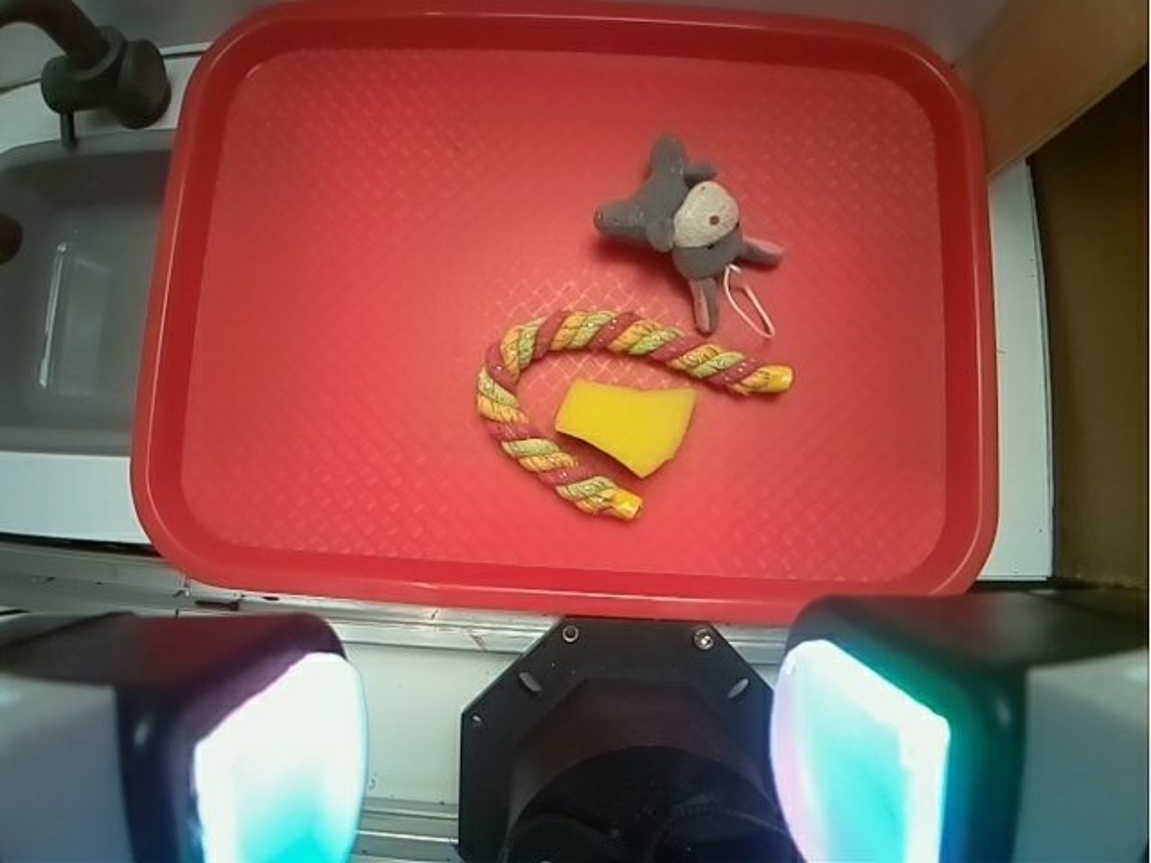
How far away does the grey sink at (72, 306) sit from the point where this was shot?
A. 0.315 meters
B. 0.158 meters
A

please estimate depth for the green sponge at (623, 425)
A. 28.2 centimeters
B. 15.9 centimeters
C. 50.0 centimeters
A

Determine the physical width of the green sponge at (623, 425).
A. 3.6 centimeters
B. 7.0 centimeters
A

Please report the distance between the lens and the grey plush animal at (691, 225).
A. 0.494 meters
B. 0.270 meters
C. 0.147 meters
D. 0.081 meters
B

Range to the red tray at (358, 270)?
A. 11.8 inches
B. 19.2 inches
A

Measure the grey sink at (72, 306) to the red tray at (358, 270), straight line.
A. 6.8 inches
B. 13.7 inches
A

